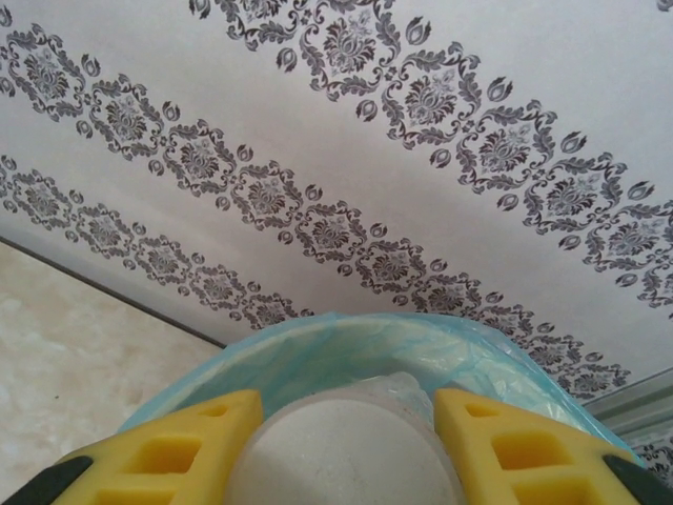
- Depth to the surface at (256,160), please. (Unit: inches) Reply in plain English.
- Roughly 12.2 in.
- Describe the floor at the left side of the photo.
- Glossy beige, marble-look floor
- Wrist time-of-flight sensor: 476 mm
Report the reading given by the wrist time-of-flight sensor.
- The wrist time-of-flight sensor reads 476 mm.
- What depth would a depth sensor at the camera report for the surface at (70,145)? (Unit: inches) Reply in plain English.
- Maybe 13.1 in.
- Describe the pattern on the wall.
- Bands of dark, ornate floral motifs
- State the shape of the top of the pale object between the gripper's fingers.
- Round
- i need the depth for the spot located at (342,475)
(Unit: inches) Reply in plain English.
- Roughly 2.8 in from the viewpoint.
